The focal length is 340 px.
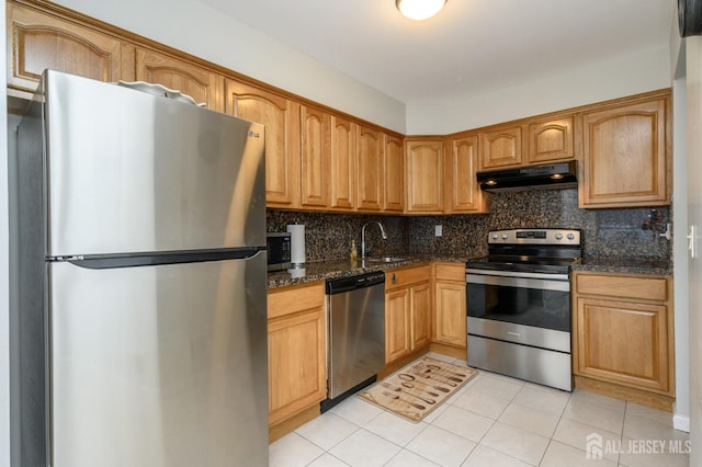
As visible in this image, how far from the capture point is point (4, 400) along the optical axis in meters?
1.24

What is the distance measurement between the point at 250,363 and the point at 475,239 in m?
2.73

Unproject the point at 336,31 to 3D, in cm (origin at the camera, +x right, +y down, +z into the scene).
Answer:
(-10, -131, 222)

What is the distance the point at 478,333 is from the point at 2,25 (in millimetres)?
3276

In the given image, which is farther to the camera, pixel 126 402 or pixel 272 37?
pixel 272 37

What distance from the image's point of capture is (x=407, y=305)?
115 inches

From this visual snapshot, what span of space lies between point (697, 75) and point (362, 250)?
255cm

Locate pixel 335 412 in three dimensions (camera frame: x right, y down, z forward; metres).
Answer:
(-0.11, 1.19, 2.27)

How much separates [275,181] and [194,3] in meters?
1.06

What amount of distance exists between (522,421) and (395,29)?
8.51ft

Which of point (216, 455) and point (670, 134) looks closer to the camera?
point (216, 455)

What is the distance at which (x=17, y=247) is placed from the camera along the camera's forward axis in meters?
1.36

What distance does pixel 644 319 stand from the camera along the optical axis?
2260 mm

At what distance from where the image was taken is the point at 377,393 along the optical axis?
2.51 meters

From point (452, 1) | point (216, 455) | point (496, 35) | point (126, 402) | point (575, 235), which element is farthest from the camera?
point (575, 235)

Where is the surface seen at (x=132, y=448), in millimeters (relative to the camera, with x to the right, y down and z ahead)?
(-709, 698, 1112)

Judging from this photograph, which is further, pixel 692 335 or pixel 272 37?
pixel 272 37

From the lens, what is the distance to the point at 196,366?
127 centimetres

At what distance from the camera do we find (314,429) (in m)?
2.09

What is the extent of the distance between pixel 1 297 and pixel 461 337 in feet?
9.70

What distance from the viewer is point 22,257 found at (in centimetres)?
129

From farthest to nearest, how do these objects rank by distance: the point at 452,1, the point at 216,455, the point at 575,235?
the point at 575,235 > the point at 452,1 > the point at 216,455

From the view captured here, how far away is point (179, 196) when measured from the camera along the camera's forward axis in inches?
47.6
